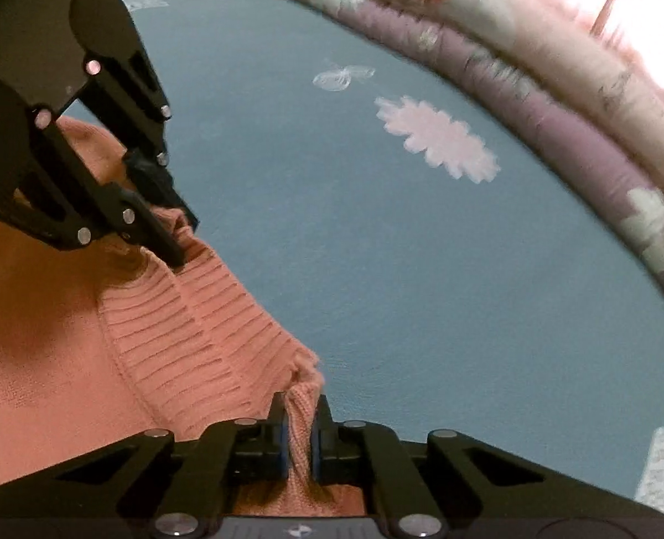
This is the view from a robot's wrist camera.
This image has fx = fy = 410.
[INFO] proximity winner the point at [504, 221] vs the rolled-up purple blanket near [584, 150]: the point at [504, 221]
[INFO] the soft cream blanket near [551, 41] distance from lens: 447mm
[INFO] deeper object, the point at [534, 141] vs the point at [292, 257]: the point at [534, 141]
[INFO] sensor-to-point at [389, 104] distance: 432mm
[INFO] straight-line distance the point at [279, 187] to the rolled-up purple blanket near [584, 150]: 419mm
[INFO] estimated depth of the point at [279, 187]: 272mm
